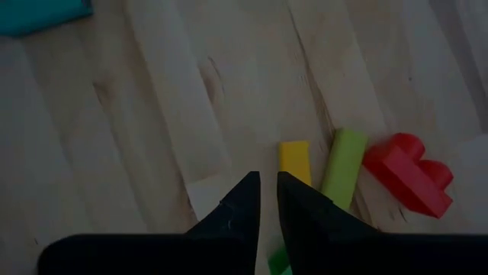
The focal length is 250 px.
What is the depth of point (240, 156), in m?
0.217
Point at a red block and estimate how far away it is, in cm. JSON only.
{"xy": [415, 178], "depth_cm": 18.5}
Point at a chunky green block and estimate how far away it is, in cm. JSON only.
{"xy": [27, 15], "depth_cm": 19.9}
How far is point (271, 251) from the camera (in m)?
0.218
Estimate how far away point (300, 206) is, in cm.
7.2
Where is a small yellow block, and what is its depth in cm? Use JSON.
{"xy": [293, 149], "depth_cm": 20.1}
